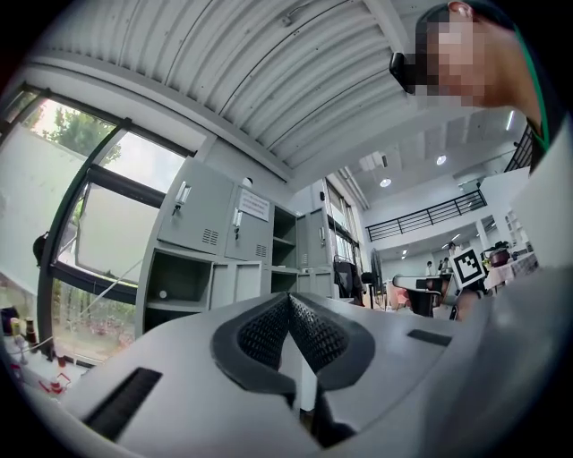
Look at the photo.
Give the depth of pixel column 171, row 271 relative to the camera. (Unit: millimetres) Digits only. 654
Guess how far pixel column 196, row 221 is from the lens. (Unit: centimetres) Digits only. 52.3
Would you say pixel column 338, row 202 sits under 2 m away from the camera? no
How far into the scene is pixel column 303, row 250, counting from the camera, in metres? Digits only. 0.961
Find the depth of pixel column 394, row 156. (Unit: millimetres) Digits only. 3627
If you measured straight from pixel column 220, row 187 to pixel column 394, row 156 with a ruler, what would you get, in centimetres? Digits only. 560.8
